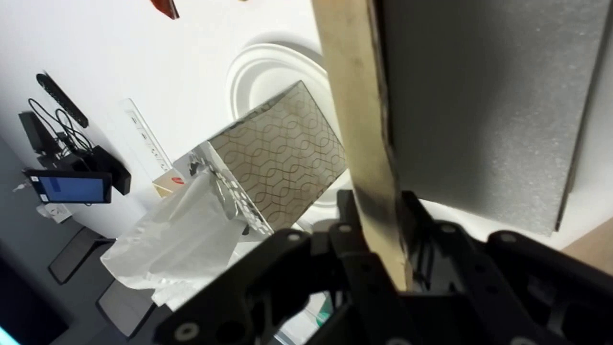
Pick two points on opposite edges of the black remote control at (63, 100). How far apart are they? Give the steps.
Actual size ~ 19.7 cm
Edge pixels: (38, 73), (86, 126)
Size in the image = sqrt((86 - 38)**2 + (126 - 73)**2) = 72 px
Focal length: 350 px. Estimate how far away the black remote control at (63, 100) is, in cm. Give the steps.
Depth = focal length * actual size / size in the image = 350 * 19.7 / 72 = 95.8 cm
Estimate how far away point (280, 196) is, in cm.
33.6
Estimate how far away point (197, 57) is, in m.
0.48
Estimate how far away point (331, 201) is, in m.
0.45
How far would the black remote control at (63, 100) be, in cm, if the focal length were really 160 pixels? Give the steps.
Depth = focal length * actual size / size in the image = 160 * 19.7 / 72 = 43.8 cm
